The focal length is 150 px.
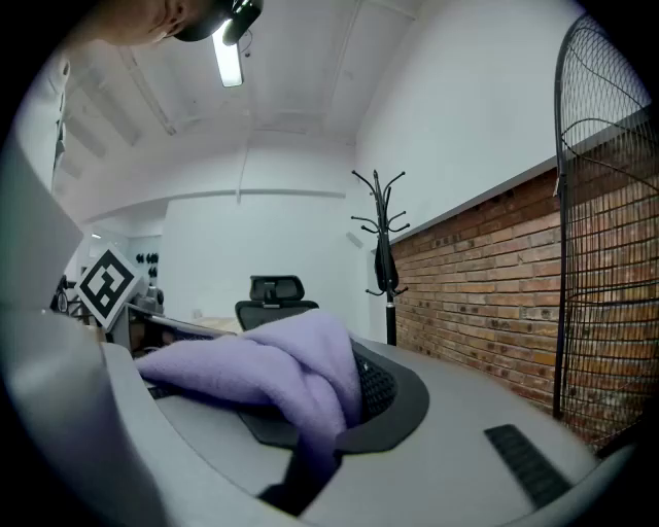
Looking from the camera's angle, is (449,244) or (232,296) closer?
(449,244)

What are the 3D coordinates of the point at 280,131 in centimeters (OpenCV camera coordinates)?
(-74.6, -186.2, 177.6)

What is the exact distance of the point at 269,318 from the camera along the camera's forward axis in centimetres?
82.4

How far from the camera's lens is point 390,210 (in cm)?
118.7

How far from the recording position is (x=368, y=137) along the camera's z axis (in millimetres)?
1514

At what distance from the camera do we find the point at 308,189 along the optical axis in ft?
5.591

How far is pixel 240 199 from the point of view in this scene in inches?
62.25

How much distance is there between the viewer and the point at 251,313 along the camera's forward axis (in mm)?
837

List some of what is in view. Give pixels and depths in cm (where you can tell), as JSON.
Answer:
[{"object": "garment", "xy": [300, 365]}, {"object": "rack", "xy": [385, 271], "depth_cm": 75.9}]

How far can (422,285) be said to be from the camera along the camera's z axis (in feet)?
3.402

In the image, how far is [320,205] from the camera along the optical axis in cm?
174.4

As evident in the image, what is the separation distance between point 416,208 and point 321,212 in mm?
1091

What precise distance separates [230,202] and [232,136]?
113.1 centimetres

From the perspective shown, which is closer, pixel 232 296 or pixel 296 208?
pixel 232 296

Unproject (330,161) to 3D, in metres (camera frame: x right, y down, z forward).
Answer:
(-0.037, -1.317, 1.833)

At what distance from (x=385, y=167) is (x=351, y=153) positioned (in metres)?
1.000

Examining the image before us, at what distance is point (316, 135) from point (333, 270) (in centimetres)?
193.6

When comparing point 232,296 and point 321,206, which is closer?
point 232,296
